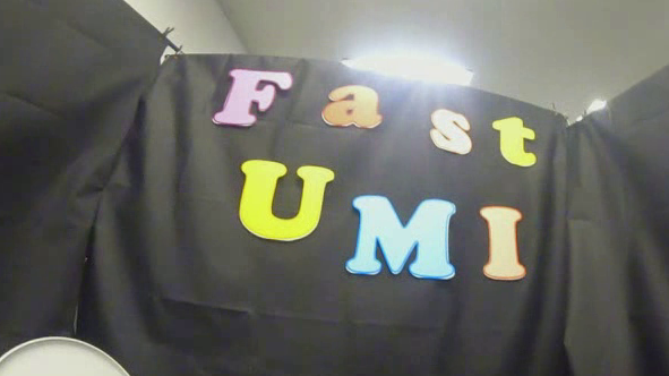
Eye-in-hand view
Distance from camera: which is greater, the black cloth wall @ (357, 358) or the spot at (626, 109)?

the spot at (626, 109)

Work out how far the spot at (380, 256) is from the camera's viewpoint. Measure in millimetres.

1218 millimetres

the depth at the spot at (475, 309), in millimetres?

1121 millimetres

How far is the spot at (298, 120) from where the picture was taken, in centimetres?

152.5 centimetres

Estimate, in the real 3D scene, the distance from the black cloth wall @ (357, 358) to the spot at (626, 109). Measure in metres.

1.591 metres

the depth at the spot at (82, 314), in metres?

0.948 metres

